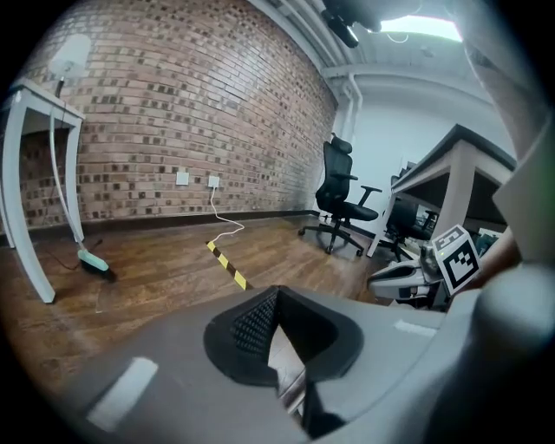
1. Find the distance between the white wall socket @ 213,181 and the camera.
1.009 m
